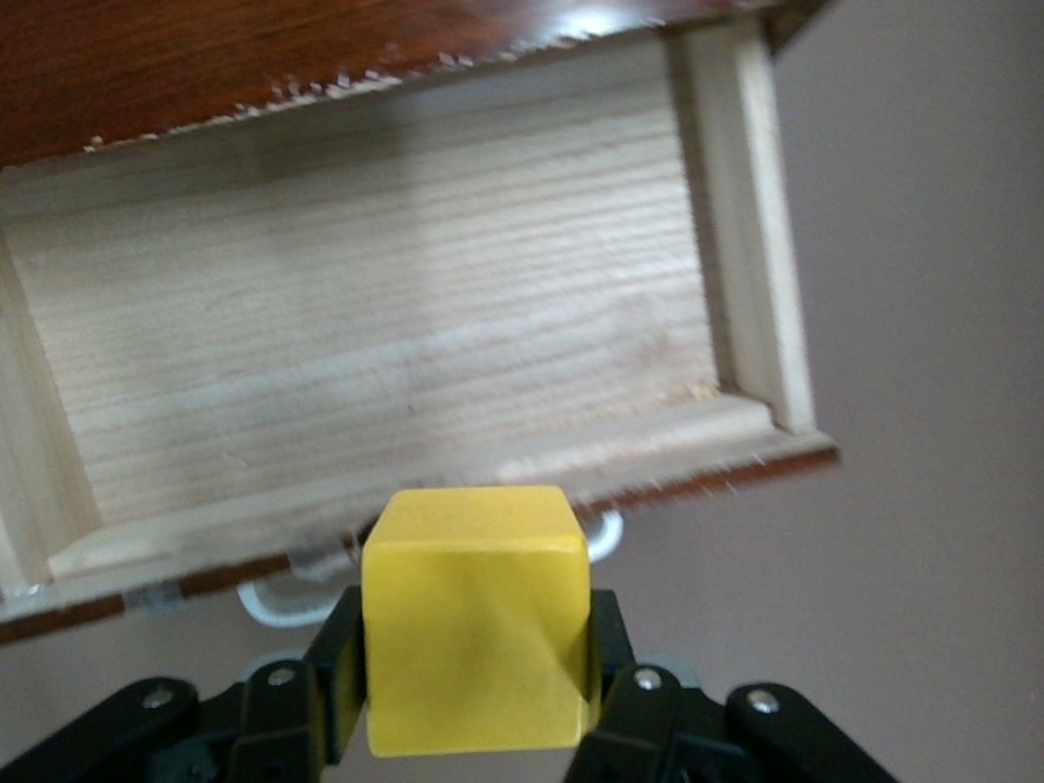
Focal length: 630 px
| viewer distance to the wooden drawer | 11 inches |
